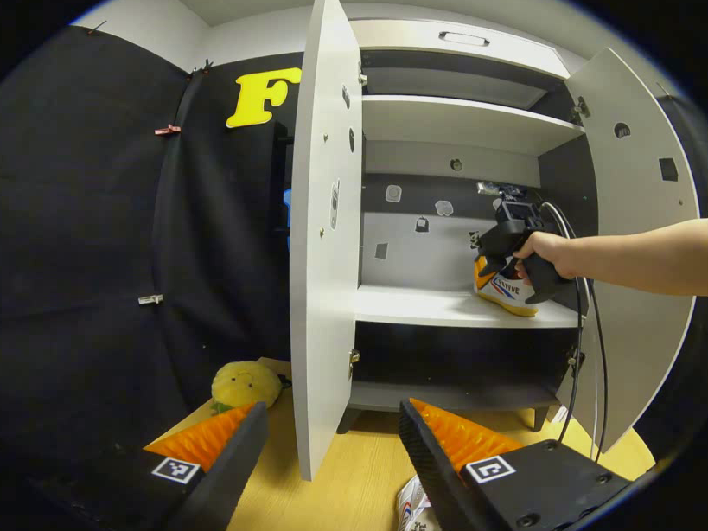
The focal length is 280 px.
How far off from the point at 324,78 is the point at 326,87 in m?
0.01

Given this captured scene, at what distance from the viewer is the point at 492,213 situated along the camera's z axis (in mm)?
652

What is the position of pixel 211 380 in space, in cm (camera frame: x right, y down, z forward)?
(-55.2, 50.7, 89.0)

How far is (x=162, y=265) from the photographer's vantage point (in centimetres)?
80.9

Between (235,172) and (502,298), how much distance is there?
88.2cm

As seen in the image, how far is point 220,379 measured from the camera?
21.99 inches

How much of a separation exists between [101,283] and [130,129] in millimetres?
612

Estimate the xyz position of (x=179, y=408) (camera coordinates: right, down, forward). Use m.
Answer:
(-0.701, 0.659, 0.815)

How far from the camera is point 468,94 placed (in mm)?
589

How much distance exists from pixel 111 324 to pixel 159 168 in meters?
0.65

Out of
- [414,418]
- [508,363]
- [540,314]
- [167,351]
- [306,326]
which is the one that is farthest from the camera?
[167,351]

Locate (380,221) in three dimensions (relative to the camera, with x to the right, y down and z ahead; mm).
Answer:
(70, -129, 708)

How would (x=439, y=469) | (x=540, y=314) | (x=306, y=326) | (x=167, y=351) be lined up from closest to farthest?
1. (x=439, y=469)
2. (x=306, y=326)
3. (x=540, y=314)
4. (x=167, y=351)

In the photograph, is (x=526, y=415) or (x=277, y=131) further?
(x=277, y=131)

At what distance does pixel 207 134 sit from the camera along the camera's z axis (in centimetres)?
82.7

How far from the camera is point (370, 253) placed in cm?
72.3

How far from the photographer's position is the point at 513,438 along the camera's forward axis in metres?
0.43

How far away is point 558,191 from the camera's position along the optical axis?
0.52 metres

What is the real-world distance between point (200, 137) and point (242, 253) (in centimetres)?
55.4

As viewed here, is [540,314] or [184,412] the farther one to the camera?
[184,412]

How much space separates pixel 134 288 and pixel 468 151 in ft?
3.71

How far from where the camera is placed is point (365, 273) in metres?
0.73

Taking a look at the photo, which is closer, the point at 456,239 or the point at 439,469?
the point at 439,469
